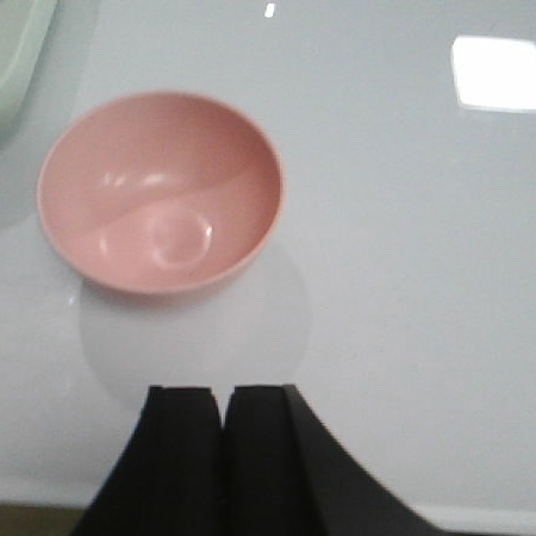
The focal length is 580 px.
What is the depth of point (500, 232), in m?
0.381
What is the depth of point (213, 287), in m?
0.307
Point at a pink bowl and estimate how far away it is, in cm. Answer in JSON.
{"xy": [161, 185], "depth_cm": 37.9}
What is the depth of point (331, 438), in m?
0.092
